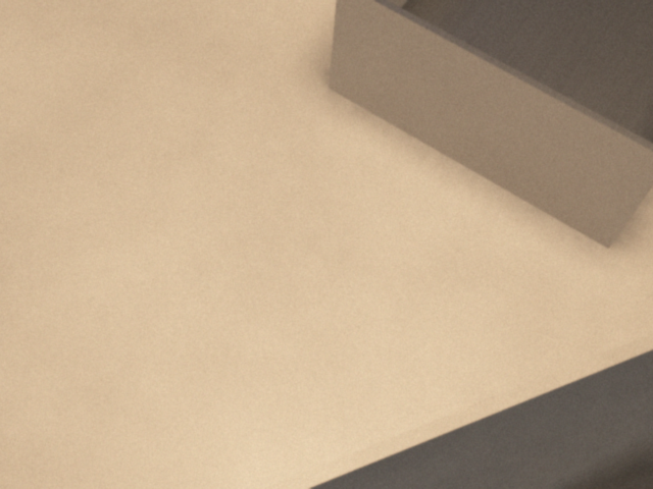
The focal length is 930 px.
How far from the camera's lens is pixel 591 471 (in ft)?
1.50

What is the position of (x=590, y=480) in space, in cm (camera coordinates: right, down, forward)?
(14.0, 12.6, 49.4)

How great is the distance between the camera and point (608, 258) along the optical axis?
0.26 m

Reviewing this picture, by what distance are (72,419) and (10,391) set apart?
0.02 metres

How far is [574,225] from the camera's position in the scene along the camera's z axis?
0.861 ft

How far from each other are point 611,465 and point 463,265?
260mm

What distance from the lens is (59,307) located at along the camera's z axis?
9.65 inches

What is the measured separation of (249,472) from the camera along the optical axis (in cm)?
22.7

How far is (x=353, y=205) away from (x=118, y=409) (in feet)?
0.28

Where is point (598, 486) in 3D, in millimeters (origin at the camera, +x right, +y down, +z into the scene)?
(159, 141, 543)

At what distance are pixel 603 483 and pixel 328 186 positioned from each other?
356 millimetres

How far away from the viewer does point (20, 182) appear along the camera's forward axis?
0.26m

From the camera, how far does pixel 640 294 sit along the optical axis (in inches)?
10.05

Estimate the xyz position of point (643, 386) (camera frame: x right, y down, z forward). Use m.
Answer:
(0.101, 0.045, 0.295)

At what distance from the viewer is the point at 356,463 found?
9.05 inches

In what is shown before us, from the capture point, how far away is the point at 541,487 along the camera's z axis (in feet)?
1.41
